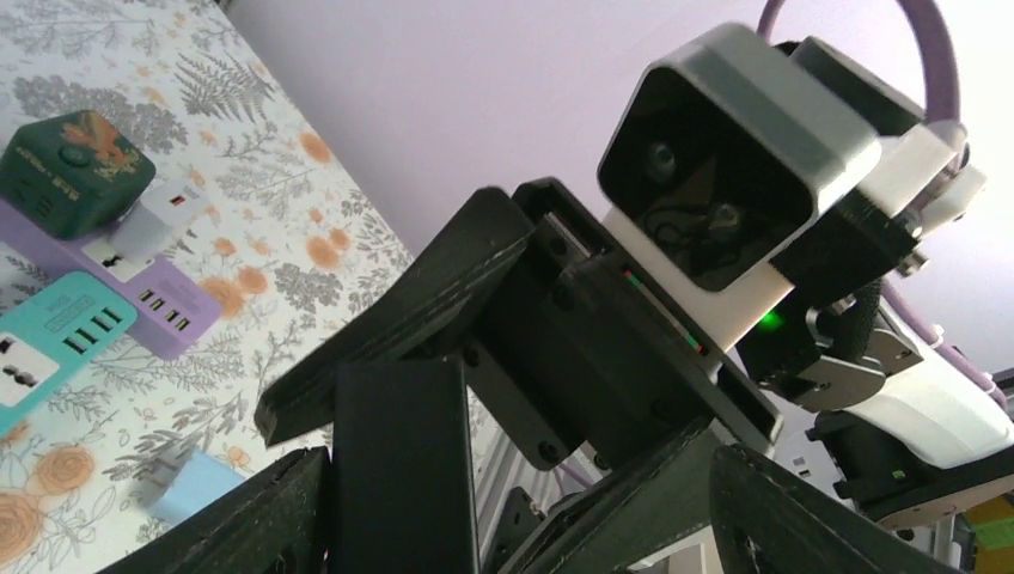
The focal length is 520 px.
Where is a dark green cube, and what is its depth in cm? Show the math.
Position in the image: (74, 173)
Edge pixels: (30, 219), (111, 125)
Size in the image = √((111 − 30)² + (219 − 125)²) = 124 px
Physical size ≈ 7.8 cm
Distance from the camera = focal length × physical size / size in the image = 520 × 7.8 / 124 = 32.7 cm
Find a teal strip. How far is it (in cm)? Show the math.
Position in the image: (61, 347)
Edge pixels: (14, 309), (71, 376)
Size in the image = √((71 − 14)² + (376 − 309)²) = 88 px
Physical size ≈ 5.1 cm
Distance from the camera = focal length × physical size / size in the image = 520 × 5.1 / 88 = 30.1 cm
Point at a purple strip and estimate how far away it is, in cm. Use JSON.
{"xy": [156, 305], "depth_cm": 37.5}
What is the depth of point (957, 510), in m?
0.360
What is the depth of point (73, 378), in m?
0.335
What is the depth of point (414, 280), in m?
0.122
